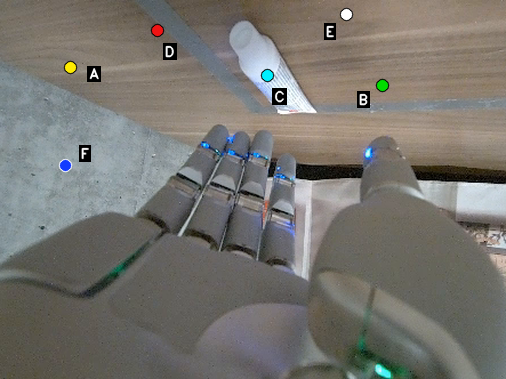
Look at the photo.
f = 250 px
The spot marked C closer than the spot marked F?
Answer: Yes
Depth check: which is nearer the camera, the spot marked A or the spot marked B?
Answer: spot marked B
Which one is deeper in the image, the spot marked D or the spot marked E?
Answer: spot marked D
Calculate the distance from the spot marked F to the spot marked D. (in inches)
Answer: 9.5
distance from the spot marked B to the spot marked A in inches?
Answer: 11.1
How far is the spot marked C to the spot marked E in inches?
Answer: 2.1
